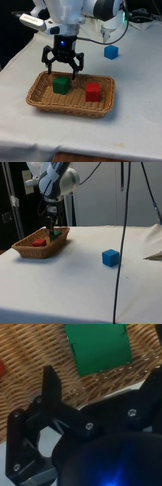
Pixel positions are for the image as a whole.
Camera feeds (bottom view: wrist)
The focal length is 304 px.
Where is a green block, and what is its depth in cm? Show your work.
Pixel: (98, 333)
Edges: (69, 343), (125, 325)
Apparent size = sqrt((125 - 69)^2 + (343 - 325)^2) = 59 px
True size ≈ 4.8 cm
Depth = focal length * true size / apparent size = 304 * 4.8 / 59 = 24.7 cm
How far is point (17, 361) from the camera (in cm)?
31.8
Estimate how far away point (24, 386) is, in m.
0.323
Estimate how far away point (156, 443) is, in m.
0.117
